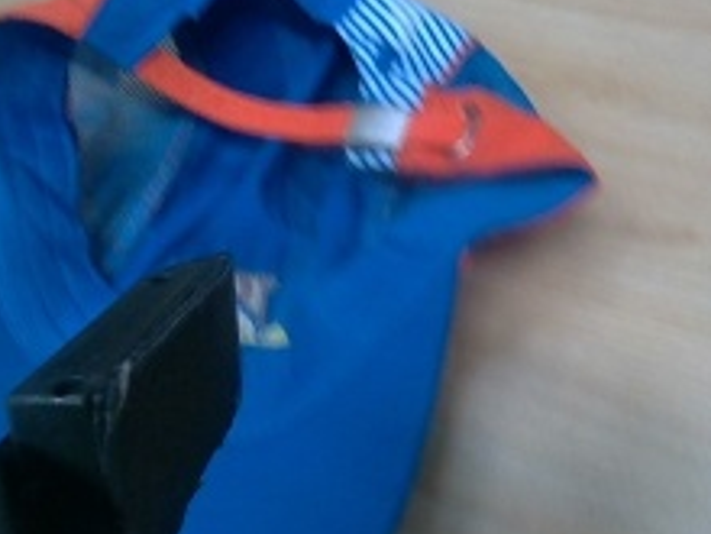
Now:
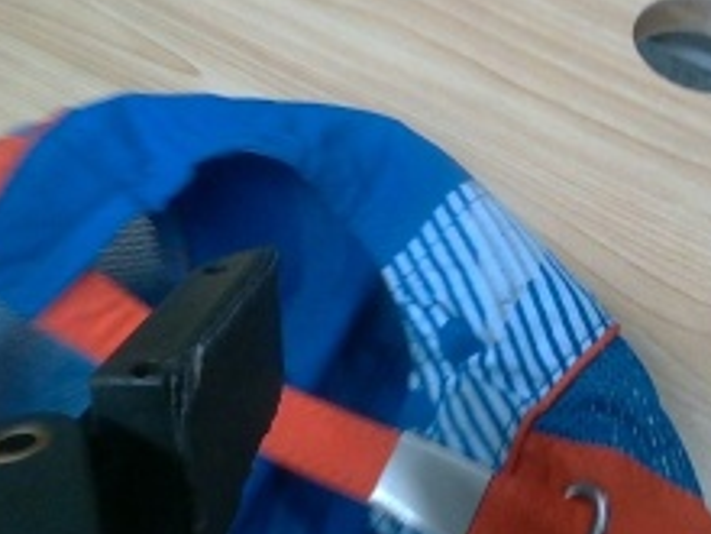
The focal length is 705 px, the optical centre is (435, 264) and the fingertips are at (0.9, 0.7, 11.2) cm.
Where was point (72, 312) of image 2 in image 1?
[152, 65]
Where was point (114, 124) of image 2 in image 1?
out of view
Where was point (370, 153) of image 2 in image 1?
out of view
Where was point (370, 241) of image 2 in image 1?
[326, 18]
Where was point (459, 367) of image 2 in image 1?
[390, 73]
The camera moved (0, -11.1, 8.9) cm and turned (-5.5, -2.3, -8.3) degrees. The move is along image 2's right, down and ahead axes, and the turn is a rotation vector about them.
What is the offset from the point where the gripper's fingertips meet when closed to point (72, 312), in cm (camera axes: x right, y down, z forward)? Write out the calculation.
In image 1: (152, 65)
Lens distortion: small
Corrected for the turn = (152, 65) rotated by (5.5, 2.3, 8.3) degrees = (212, -45)
Parallax in y = -45 − 312 = -357 px
Pixels from centre = -45 − 264 = -309 px
Depth = (focal length × move down − pixels from centre × move ahead) / parallax = (705 × (-11.1) − (-309) × 8.9) / (-357) = (-7825.5 − (-2750.1)) / (-357) = -5075.4 / (-357) = 14.2 cm
Right of the camera = (x − centre x) × depth / focal length = (72 − 435) × 14.2 / 705 = -7.3 cm
Down from the camera = (y − centre y) × depth / focal length = (312 − 264) × 14.2 / 705 = 1.0 cm
From the fingertips = (right, down, depth) − fingertips = (-7.3, 1.0, 14.2) − (0.9, 0.7, 11.2) = (-8.2, 0.3, 3.0) cm
Is that point where the fingertips would close? no
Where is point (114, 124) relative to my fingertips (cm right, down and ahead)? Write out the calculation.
In image 1: out of view, so can't triangulate
Depth ≈ 15.7 cm
Right of the camera = (x − centre x) × depth / focal length = (114 − 435) × 15.7 / 705 = -7.1 cm
Down from the camera = (y − centre y) × depth / focal length = (124 − 264) × 15.7 / 705 = -3.1 cm
From the fingertips = (right, down, depth) − fingertips = (-7.1, -3.1, 15.7) − (0.9, 0.7, 11.2) = (-8.0, -3.8, 4.5) cm
Is that point where the fingertips would close? no
